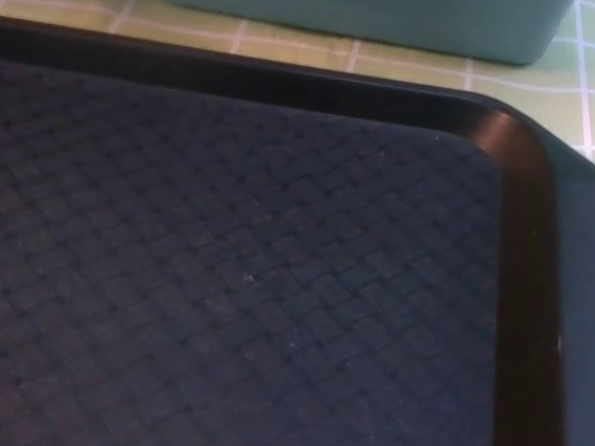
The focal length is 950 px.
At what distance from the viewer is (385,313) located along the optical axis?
0.824ft

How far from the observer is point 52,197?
0.281 metres

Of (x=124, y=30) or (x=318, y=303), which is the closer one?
(x=318, y=303)

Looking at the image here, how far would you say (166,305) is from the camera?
25.1cm

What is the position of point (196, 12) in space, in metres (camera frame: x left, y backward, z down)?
(0.037, -0.364, -0.078)

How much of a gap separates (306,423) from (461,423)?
37 millimetres

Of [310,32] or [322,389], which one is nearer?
[322,389]

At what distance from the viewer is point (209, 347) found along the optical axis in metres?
0.242

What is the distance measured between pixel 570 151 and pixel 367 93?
0.069 m

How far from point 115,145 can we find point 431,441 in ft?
0.452

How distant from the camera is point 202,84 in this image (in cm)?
31.9

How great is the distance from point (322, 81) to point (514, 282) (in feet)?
0.322

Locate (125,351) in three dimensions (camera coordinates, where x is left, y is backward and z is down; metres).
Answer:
(0.042, -0.241, 0.032)

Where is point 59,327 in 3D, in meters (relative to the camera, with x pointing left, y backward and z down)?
(0.059, -0.246, 0.026)

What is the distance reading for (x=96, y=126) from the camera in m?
0.305

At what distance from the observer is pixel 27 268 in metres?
0.260

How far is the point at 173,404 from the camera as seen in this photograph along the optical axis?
22.9 centimetres

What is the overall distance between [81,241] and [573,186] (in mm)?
139

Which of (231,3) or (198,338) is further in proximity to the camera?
(231,3)

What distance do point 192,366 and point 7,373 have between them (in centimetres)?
4.3

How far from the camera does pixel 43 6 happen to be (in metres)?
0.360
